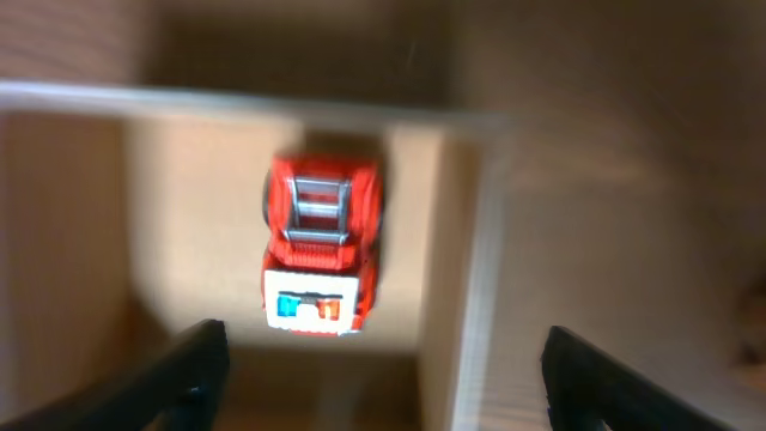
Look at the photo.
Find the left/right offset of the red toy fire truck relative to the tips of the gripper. 25 mm left
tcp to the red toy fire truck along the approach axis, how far 85 mm
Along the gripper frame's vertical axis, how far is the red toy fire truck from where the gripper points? 10 mm up
